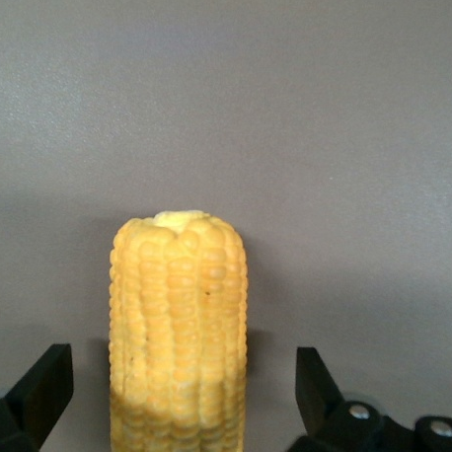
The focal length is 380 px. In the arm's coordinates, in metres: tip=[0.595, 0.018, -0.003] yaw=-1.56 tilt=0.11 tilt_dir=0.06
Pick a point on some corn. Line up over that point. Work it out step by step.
Corn: pixel (179, 329)
Going straight down, the gripper lands at: (187, 355)
Offset right in the picture ≈ 0.000 m
Offset up in the picture ≈ 0.024 m
Picture right, in the arm's axes = (cos(yaw), sin(yaw)) = (cos(-1.56), sin(-1.56)) = (0.011, -1.000)
Picture up, in the arm's axes = (-sin(yaw), cos(yaw)) = (1.000, 0.011)
Move = offset right × picture right + offset up × picture up = 0.000 × (0.011, -1.000) + 0.024 × (1.000, 0.011) = (0.024, 0.000) m
New position = tip + move = (0.595, 0.018) + (0.024, 0.000) = (0.619, 0.018) m
Distance to move = √(0.024² + 0.000²) = 0.024 m
Already lined up (within 0.02 m)? 0.024 ≥ 0.02, so no
